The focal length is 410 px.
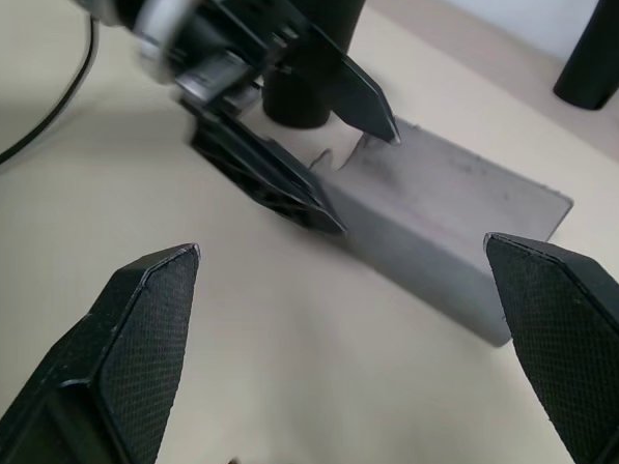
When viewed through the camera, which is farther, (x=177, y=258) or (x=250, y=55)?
(x=250, y=55)

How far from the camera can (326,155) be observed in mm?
260

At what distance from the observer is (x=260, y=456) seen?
160mm

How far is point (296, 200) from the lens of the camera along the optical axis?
0.181 meters

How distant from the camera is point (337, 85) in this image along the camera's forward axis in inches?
8.80

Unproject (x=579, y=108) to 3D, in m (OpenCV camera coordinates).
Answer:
(0.307, -0.141, 0.466)

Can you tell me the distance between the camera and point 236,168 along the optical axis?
177 mm

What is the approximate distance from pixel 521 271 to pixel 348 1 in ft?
0.765

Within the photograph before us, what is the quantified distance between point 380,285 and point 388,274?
11 millimetres

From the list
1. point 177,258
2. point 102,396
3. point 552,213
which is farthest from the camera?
point 552,213

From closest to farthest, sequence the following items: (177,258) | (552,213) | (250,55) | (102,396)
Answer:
(102,396) < (177,258) < (250,55) < (552,213)

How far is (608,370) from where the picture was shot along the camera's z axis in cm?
6.2

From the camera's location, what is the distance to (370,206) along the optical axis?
0.749 ft

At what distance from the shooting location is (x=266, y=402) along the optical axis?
175 mm

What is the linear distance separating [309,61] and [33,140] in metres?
0.193

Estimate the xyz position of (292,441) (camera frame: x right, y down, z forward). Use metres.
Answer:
(-0.007, 0.085, 0.166)

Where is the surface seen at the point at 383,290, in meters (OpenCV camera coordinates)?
(0.041, 0.033, 0.229)

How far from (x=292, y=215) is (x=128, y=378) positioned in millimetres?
138

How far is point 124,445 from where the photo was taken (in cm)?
6.1

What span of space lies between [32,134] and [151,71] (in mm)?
148

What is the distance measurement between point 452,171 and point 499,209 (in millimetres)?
39

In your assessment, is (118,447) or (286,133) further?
(286,133)
